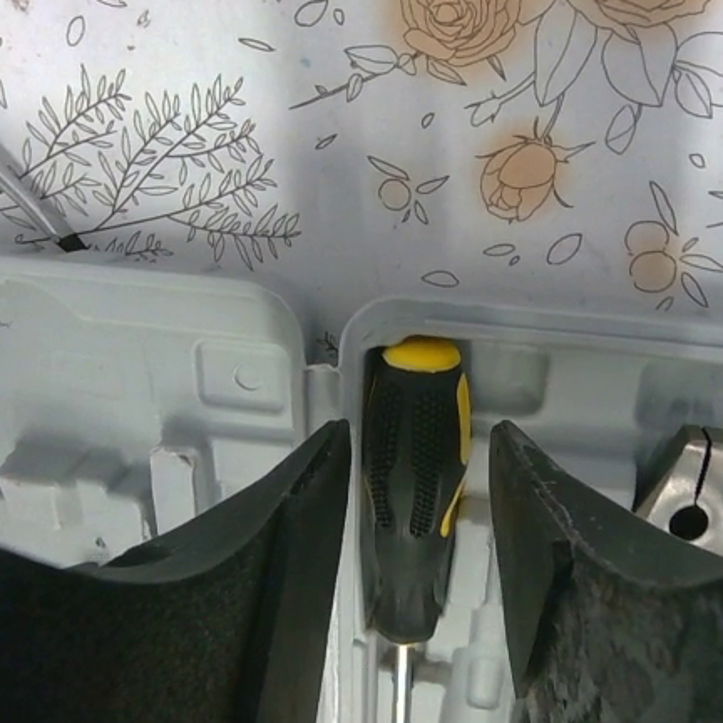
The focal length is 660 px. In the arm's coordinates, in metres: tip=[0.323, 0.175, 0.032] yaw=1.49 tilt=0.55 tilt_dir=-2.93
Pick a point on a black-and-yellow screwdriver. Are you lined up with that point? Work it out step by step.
Black-and-yellow screwdriver: pixel (417, 415)
Where the gripper would land: (418, 437)
Gap right in the picture: about 0.000 m
Gap up in the picture: about 0.006 m
Picture right, in the arm's axes = (cos(yaw), sin(yaw)) = (cos(1.49), sin(1.49)) = (0.081, 0.997)
Picture up, in the arm's axes = (-sin(yaw), cos(yaw)) = (-0.997, 0.081)
Move = gap right * picture right + gap up * picture up = 0.000 * (0.081, 0.997) + 0.006 * (-0.997, 0.081) = (-0.006, 0.000) m
New position = tip + move = (0.323, 0.175) + (-0.006, 0.000) = (0.317, 0.175) m
Distance to move = sqrt((-0.006)^2 + 0.000^2) = 0.006 m
Lined up (within 0.02 m)? 0.006 < 0.02, so yes
